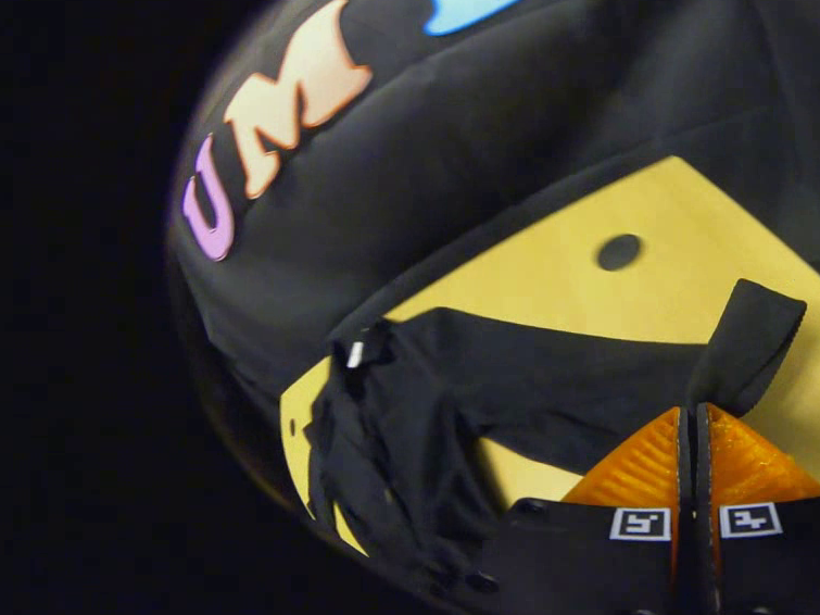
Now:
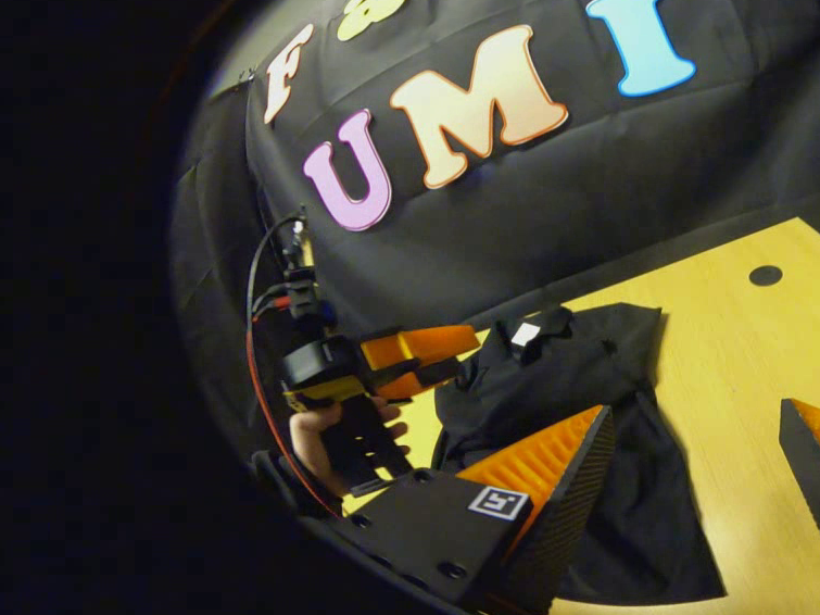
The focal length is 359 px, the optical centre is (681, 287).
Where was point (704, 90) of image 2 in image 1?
[540, 9]
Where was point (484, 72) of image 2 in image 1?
[295, 56]
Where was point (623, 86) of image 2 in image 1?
[433, 25]
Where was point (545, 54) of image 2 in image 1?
[354, 17]
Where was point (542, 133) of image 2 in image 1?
[344, 104]
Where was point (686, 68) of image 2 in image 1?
out of view
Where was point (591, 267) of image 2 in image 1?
[431, 253]
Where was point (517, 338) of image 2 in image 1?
[352, 365]
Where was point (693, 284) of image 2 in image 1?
[520, 270]
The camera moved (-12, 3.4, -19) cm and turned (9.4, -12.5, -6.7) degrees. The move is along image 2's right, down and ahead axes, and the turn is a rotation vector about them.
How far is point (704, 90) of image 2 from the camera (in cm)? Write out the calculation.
Same point in image 1: (540, 9)
Lens distortion: too large to triangulate
Estimated depth ≈ 66.3 cm
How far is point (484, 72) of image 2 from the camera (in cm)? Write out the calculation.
Same point in image 1: (295, 56)
Lens distortion: too large to triangulate
Estimated depth ≈ 53.9 cm
